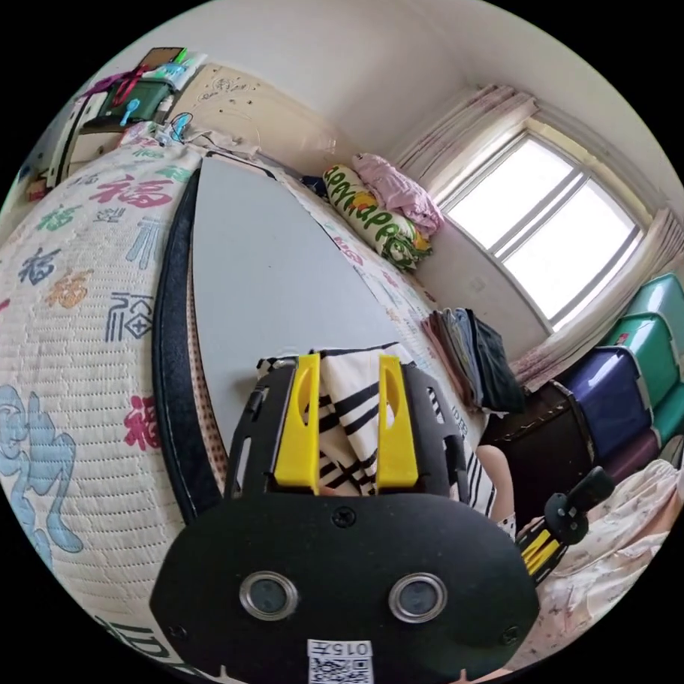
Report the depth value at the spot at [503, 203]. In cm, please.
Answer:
155.8
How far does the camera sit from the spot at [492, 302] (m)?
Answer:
1.509
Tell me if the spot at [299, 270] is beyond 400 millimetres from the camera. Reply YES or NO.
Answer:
YES.
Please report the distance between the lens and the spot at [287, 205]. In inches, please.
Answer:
32.8
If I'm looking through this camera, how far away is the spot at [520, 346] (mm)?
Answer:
1332
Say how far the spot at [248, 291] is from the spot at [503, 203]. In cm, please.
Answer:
264.8
